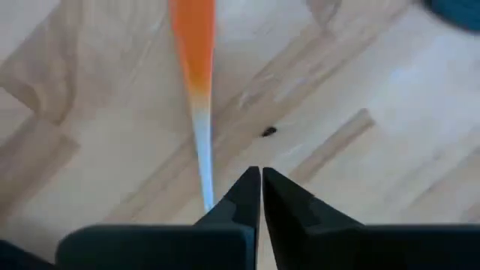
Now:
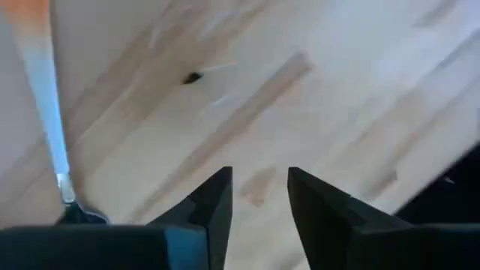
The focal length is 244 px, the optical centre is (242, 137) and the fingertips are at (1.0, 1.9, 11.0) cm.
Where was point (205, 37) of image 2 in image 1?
[281, 99]
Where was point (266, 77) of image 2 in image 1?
[332, 131]
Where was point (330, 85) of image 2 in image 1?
[394, 139]
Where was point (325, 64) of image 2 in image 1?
[390, 121]
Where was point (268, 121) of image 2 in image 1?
[333, 171]
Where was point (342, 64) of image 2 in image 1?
[406, 120]
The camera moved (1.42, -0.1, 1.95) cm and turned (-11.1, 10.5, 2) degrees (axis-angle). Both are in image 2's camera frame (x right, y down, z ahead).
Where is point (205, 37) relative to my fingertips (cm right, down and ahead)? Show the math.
Same point in image 1: (281, 99)
Lens distortion: small
With the camera's turn undone = (281, 99) rotated by (11.1, -10.5, -2) degrees = (234, 48)
Shift in x = 234 - 205 = 29 px
Pixels from centre = 234 - 242 = -8 px
Depth = (focal length * move right - pixels from centre * move ahead) / shift = (244 * 1.42 - (-8) * 1.95) / 29 = (346.48 - (-15.6)) / 29 = 362.08 / 29 = 12.5 cm
Right of the camera = (x - centre x) * depth / focal length = (205 - 242) * 12.5 / 244 = -1.9 cm
Down from the camera = (y - centre y) * depth / focal length = (37 - 137) * 12.5 / 244 = -5.1 cm
Offset = (right, down, depth) - fingertips = (-1.9, -5.1, 12.5) - (1.0, 1.9, 11.0) = (-2.9, -7.0, 1.5) cm
Between the fingers? no
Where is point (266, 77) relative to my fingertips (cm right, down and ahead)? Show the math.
Same point in image 1: (332, 131)
Lens distortion: small
With the camera's turn undone = (332, 131) rotated by (11.1, -10.5, -2) degrees = (284, 82)
Shift in x = 284 - 266 = 18 px
Pixels from centre = 284 - 242 = 42 px
Depth = (focal length * move right - pixels from centre * move ahead) / shift = (244 * 1.42 - 42 * 1.95) / 18 = (346.48 - 81.9) / 18 = 264.58 / 18 = 14.7 cm
Right of the camera = (x - centre x) * depth / focal length = (266 - 242) * 14.7 / 244 = 1.4 cm
Down from the camera = (y - centre y) * depth / focal length = (77 - 137) * 14.7 / 244 = -3.6 cm
Offset = (right, down, depth) - fingertips = (1.4, -3.6, 14.7) - (1.0, 1.9, 11.0) = (0.4, -5.5, 3.7) cm
Between the fingers? no
